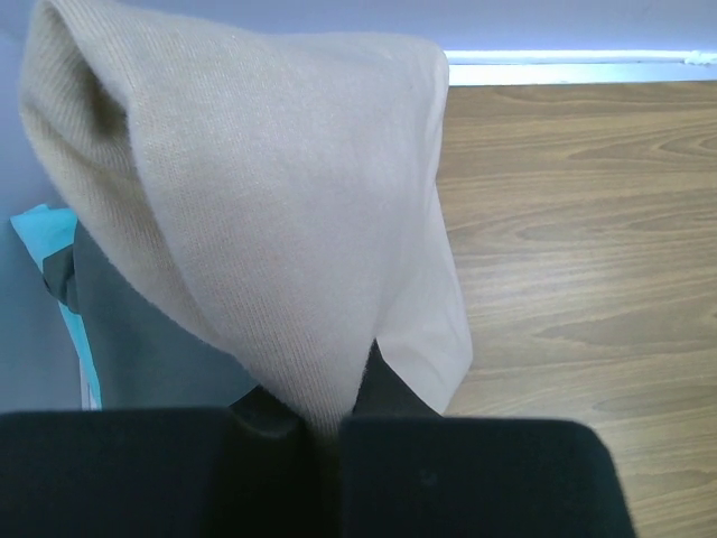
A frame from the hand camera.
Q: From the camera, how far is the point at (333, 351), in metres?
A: About 0.079 metres from the camera.
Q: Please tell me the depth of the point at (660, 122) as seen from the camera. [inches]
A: That's 16.8 inches.
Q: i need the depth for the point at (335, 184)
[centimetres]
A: Roughly 8.6 centimetres.
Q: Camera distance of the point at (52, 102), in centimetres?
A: Estimated at 6.8 centimetres.
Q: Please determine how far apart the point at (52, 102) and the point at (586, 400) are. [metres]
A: They're about 0.447 metres apart.
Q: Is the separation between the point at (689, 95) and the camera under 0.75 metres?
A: Yes.
